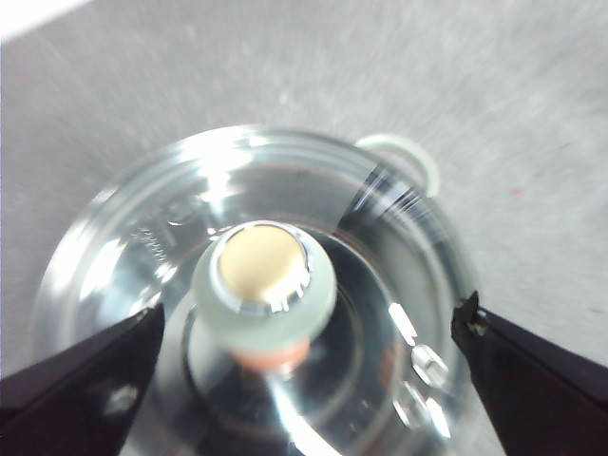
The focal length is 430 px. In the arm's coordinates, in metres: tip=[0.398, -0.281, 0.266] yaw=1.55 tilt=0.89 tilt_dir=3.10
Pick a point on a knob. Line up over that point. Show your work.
Knob: at (264, 278)
Where the gripper would land: (305, 421)
Error right in the picture ≈ -0.019 m
Error up in the picture ≈ 0.034 m
Picture right, in the arm's axes = (cos(yaw), sin(yaw)) = (cos(1.55), sin(1.55)) = (0.021, 1.000)
Picture up, in the arm's axes = (-sin(yaw), cos(yaw)) = (-1.000, 0.021)
Move = error right × picture right + error up × picture up = -0.019 × (0.021, 1.000) + 0.034 × (-1.000, 0.021) = (-0.034, -0.018) m
Target = tip + move = (0.398, -0.281) + (-0.034, -0.018) = (0.364, -0.299) m
Length of the move = √((-0.034)² + (-0.018)²) = 0.038 m
Already lined up (within 0.02 m)? 0.038 ≥ 0.02, so no
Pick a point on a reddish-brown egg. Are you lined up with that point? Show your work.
Reddish-brown egg: at (270, 357)
Where the gripper would land: (305, 421)
Error right in the picture ≈ -0.017 m
Error up in the picture ≈ 0.009 m
Picture right, in the arm's axes = (cos(yaw), sin(yaw)) = (cos(1.55), sin(1.55)) = (0.021, 1.000)
Picture up, in the arm's axes = (-sin(yaw), cos(yaw)) = (-1.000, 0.021)
Move = error right × picture right + error up × picture up = -0.017 × (0.021, 1.000) + 0.009 × (-1.000, 0.021) = (-0.009, -0.017) m
Target = tip + move = (0.398, -0.281) + (-0.009, -0.017) = (0.389, -0.298) m
Length of the move = √((-0.009)² + (-0.017)²) = 0.019 m
Lined up (within 0.02 m)? 0.019 < 0.02, so yes
